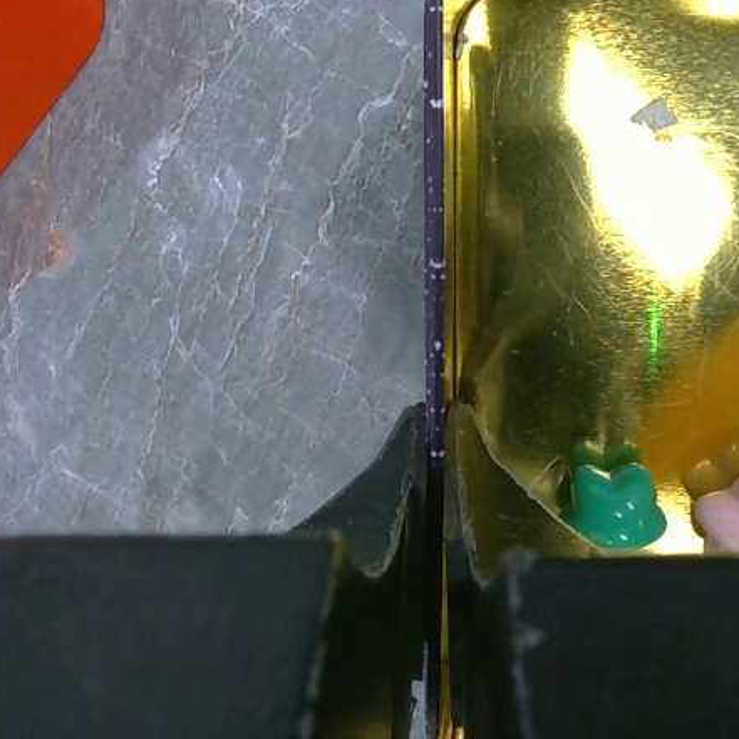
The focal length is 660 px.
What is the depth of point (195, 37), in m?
0.20
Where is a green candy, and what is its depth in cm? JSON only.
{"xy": [615, 513], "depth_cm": 17.0}
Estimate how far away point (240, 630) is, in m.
0.03
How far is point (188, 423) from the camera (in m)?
0.23
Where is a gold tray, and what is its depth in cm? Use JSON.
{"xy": [694, 285], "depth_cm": 16.5}
